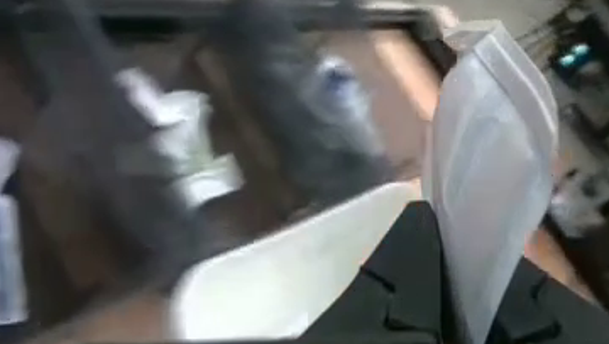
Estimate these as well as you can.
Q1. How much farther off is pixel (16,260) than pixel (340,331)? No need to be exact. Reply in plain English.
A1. Looks like 22cm.

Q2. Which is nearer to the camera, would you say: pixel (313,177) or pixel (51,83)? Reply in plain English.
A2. Pixel (51,83), I think.

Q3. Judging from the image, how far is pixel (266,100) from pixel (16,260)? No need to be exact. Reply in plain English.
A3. Approximately 19cm.

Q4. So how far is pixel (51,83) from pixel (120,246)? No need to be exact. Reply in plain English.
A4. They're about 11cm apart.

